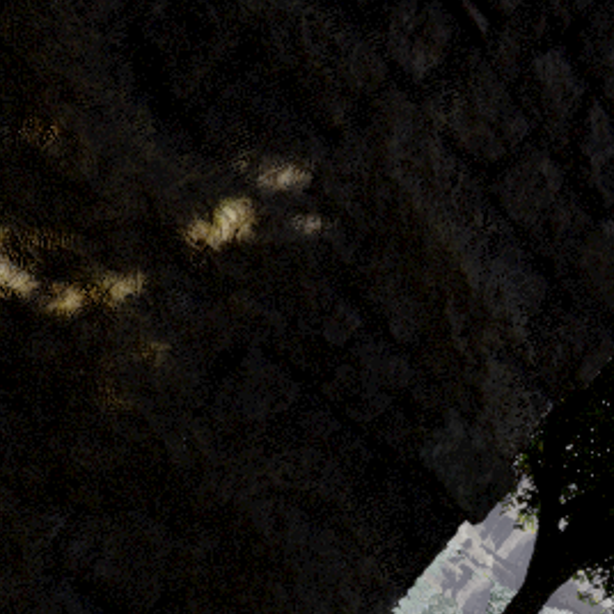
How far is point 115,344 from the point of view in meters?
2.95

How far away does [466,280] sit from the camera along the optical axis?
3584 millimetres

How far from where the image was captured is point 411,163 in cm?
325

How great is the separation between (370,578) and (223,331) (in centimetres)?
161

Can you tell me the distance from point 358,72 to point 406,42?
268 mm

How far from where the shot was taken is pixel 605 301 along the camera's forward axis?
398 cm

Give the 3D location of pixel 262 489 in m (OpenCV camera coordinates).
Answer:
(-0.20, 0.79, 3.45)

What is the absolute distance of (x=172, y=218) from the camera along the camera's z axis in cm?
288

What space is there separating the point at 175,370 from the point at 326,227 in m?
0.87

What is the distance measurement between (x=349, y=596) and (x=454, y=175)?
2.14 meters

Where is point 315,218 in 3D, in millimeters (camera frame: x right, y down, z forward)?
(37, -397, 3145)

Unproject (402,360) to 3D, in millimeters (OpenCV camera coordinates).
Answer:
(457, 233, 3567)

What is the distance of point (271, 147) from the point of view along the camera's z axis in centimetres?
295

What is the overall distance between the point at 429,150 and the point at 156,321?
142 centimetres

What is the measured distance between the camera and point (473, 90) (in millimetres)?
3278

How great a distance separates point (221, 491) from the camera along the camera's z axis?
11.0 ft

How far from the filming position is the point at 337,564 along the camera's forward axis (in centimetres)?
379

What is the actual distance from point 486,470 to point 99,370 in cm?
213
